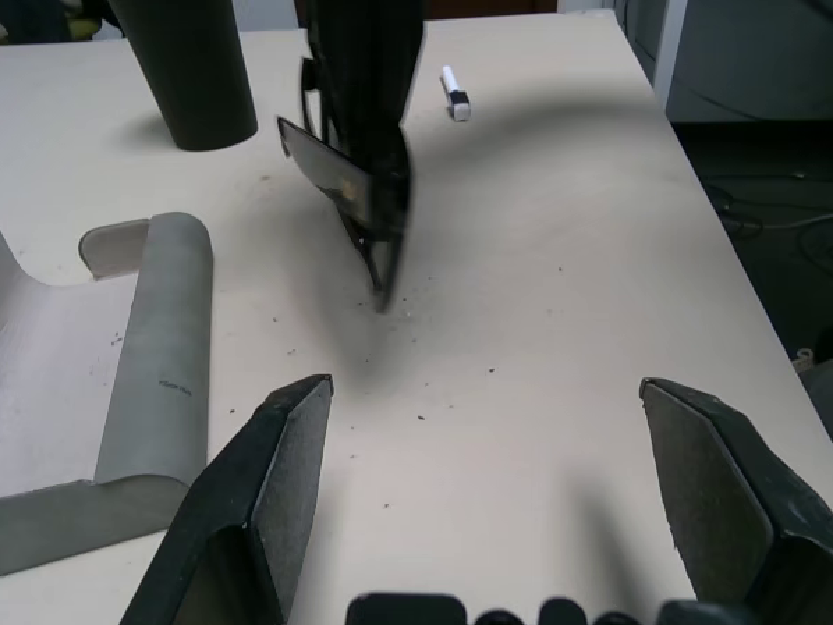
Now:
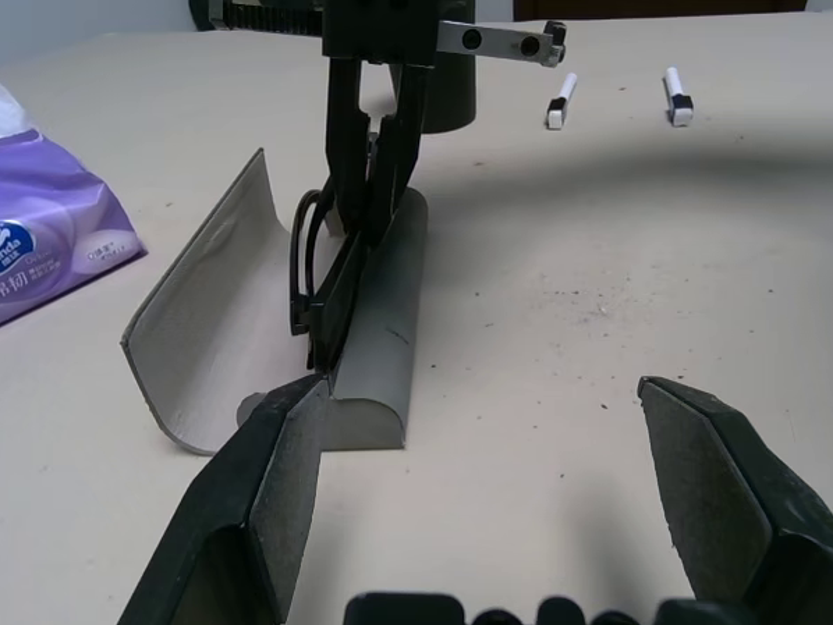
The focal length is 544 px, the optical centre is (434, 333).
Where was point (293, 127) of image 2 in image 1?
[42, 156]
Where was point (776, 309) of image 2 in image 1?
[567, 288]
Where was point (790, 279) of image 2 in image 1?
[575, 256]
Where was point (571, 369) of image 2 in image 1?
[382, 385]
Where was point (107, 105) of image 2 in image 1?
out of view
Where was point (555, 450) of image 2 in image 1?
[373, 479]
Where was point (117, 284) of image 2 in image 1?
out of view
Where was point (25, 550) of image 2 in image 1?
out of view
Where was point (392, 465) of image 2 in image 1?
hidden
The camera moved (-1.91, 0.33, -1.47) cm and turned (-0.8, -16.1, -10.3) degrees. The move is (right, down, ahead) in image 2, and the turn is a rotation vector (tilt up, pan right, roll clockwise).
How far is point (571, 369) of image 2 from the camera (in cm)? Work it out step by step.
In image 1: (382, 385)
Lens distortion: small
With the camera's turn undone = (382, 385) rotated by (0.8, 16.1, 10.3) degrees = (527, 381)
Parallax in x = 527 - 571 = -44 px
Pixels from centre = 527 - 434 = 93 px
Depth = (focal length * move right - pixels from centre * move ahead) / parallax = (544 * (-1.91) - 93 * (-1.47)) / (-44) = (-1039.04 - (-136.71)) / (-44) = -902.33 / (-44) = 20.5 cm
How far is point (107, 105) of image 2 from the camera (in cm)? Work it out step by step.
In image 1: out of view, so can't triangulate
Estimated depth ≈ 59.7 cm
